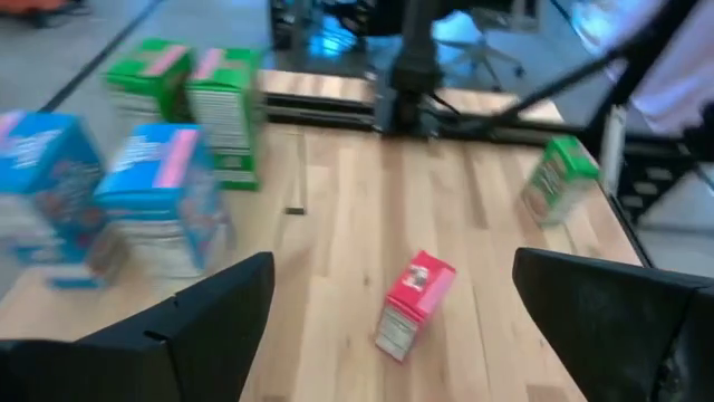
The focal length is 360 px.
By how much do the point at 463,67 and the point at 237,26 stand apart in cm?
172.1

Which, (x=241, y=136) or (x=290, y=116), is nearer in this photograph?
(x=241, y=136)

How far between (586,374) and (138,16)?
338.3cm

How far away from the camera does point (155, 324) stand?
63 mm

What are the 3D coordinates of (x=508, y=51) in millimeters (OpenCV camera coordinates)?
(1184, -1225, 2882)

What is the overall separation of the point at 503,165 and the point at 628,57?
0.827 feet

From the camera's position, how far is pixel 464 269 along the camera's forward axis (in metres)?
0.514

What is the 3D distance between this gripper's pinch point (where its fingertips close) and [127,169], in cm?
18.4

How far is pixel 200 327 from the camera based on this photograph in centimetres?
6.7

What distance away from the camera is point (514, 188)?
63.7 centimetres

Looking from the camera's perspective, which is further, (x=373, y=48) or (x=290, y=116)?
(x=373, y=48)

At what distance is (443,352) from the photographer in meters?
0.432

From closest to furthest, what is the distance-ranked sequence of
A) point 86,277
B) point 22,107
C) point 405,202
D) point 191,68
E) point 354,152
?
point 86,277, point 191,68, point 405,202, point 354,152, point 22,107

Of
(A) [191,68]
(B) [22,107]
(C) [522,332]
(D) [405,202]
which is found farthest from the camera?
(B) [22,107]

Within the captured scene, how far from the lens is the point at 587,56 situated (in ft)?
9.979

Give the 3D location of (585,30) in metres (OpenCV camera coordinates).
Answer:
(2.108, -1.632, 3.354)

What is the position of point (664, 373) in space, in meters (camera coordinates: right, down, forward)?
(0.051, 0.029, 0.060)

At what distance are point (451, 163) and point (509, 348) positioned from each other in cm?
33.7

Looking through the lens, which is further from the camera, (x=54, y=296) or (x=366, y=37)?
(x=366, y=37)

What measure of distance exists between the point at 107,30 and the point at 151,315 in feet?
10.431

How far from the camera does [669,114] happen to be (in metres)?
2.308

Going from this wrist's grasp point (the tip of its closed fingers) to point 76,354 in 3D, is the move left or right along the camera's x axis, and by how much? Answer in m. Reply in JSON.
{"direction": "left", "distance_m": 0.044}

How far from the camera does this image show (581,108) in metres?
2.455

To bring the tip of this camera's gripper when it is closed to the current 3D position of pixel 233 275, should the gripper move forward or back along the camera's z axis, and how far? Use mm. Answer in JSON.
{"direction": "back", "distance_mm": 22}

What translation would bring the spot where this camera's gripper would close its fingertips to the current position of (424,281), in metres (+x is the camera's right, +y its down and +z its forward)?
(0.053, 0.057, 0.246)

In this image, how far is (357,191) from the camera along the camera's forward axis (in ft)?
1.955

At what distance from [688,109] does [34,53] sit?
404.5cm
